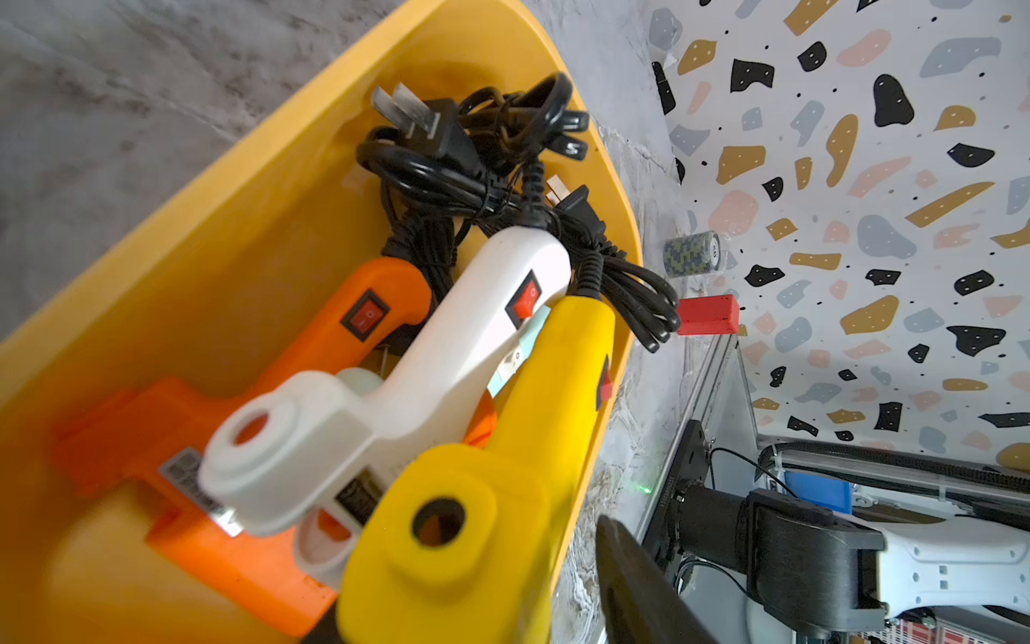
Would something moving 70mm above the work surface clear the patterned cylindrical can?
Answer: Yes
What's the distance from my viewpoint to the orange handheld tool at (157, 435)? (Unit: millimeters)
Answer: 95
